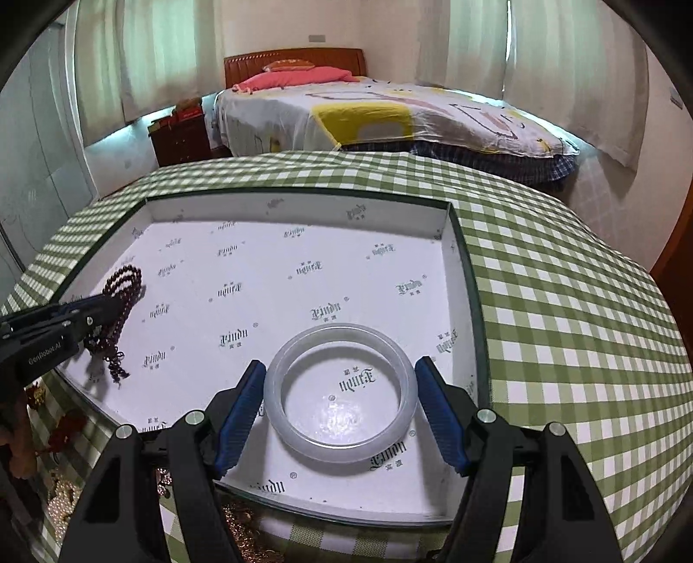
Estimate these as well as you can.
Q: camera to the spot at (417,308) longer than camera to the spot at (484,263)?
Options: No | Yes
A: No
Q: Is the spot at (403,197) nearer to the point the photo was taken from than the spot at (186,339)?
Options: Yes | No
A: No
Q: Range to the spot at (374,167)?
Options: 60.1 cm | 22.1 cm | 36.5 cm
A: 36.5 cm
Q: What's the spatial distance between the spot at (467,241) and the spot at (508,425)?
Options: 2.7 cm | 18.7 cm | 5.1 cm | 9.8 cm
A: 18.7 cm
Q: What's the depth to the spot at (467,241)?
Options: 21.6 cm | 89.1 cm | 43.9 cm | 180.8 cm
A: 21.6 cm
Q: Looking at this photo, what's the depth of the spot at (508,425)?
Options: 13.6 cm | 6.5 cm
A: 6.5 cm
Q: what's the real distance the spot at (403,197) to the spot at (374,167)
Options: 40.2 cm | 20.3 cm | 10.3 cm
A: 20.3 cm
